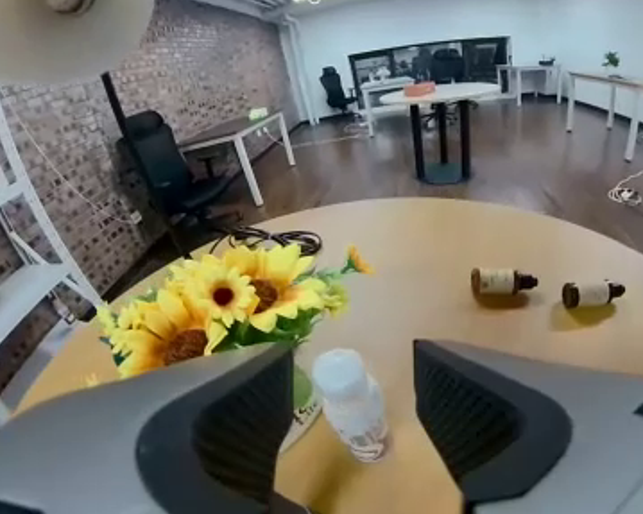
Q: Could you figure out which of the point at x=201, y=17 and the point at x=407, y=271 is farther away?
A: The more distant is the point at x=201, y=17.
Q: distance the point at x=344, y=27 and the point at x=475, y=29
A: Approximately 2.7 metres.
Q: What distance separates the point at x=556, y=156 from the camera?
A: Estimated at 2.0 metres.
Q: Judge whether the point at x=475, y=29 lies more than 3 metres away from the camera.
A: yep
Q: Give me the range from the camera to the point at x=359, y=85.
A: I'd say 4.9 metres.
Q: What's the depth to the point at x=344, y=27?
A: I'd say 4.2 metres.
